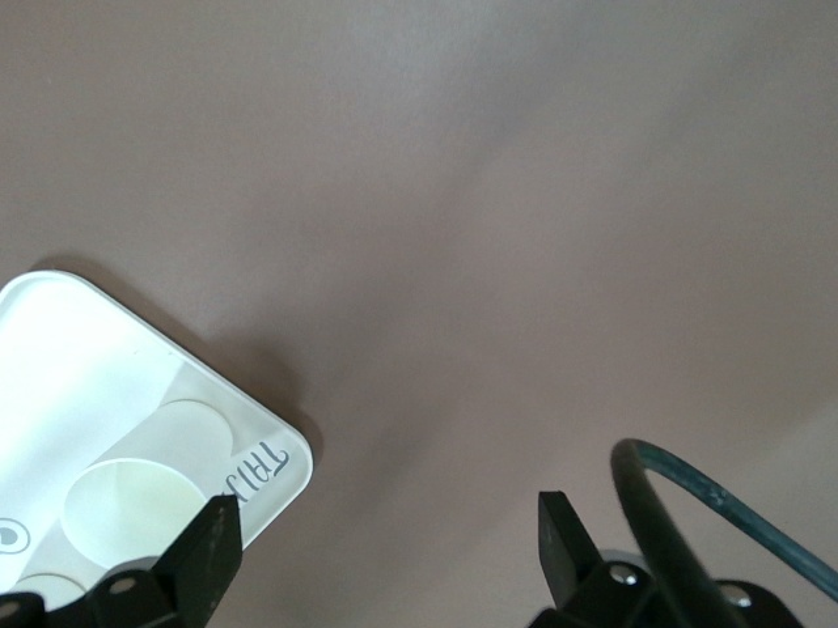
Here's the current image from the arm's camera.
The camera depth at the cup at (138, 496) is 306 mm.
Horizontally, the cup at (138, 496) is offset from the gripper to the left.
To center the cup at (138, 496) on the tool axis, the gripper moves 161 mm to the left and 66 mm down.
